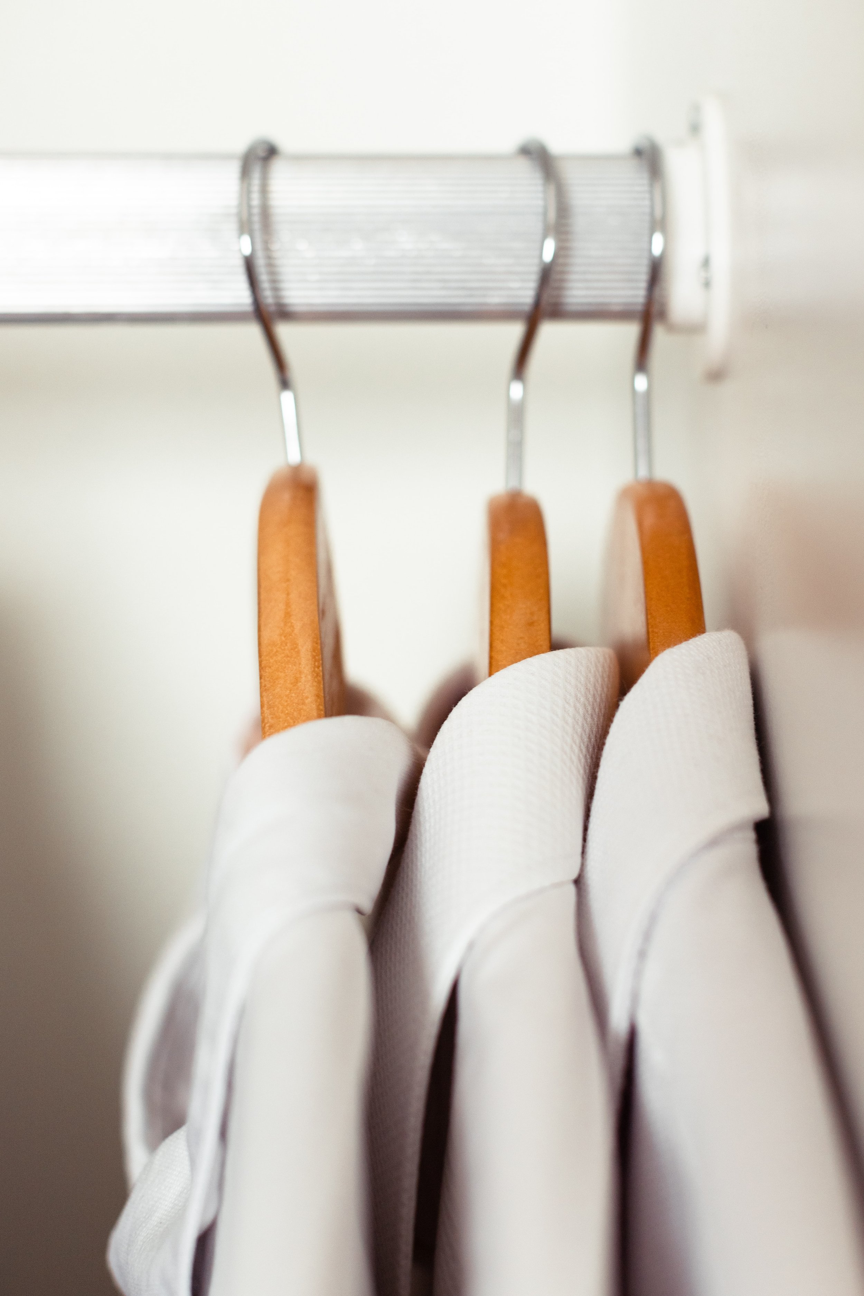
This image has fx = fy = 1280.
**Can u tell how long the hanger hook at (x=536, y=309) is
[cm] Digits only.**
7.1

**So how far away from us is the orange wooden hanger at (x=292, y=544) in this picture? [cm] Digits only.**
24.4

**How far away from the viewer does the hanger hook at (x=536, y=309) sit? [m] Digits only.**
0.267

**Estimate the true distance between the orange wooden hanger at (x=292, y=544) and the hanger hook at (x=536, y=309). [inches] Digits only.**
2.9

